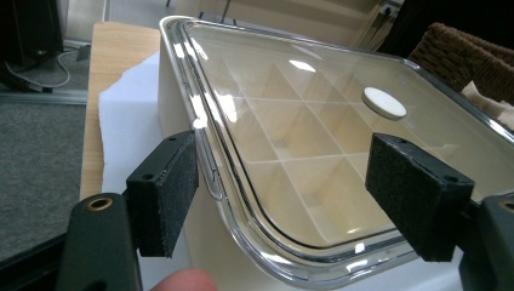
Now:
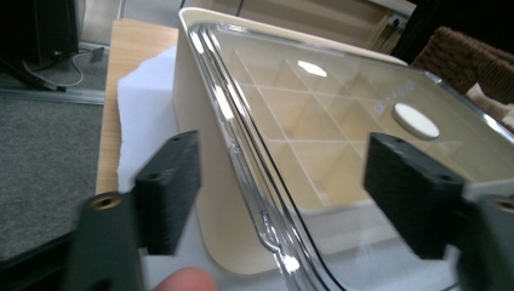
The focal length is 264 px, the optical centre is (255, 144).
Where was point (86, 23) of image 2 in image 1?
[70, 20]
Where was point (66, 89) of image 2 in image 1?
[52, 90]
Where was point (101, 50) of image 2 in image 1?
[87, 47]
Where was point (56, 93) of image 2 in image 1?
[42, 95]
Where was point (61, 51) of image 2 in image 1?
[45, 50]
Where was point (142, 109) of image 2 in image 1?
[126, 125]
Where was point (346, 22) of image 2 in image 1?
[337, 12]
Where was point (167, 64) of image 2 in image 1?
[152, 72]
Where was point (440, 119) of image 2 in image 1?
[436, 122]
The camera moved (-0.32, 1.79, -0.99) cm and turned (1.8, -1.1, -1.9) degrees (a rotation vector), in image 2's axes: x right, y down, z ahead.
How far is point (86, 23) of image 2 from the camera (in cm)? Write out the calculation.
Same point in image 1: (70, 20)
Lens distortion: small
Without the rotation = (70, 20) rotated by (-1.8, 1.1, 1.9) degrees = (84, 26)
Shift in y = 26 − 23 = 3 px, too small to triangulate
Depth by eye ≈ 150.7 cm
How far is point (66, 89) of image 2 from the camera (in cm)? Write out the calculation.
Same point in image 1: (52, 90)
Lens distortion: small
Without the rotation = (52, 90) rotated by (-1.8, 1.1, 1.9) degrees = (63, 93)
Shift in y = 93 − 89 = 4 px, too small to triangulate
Depth by eye ≈ 110.9 cm
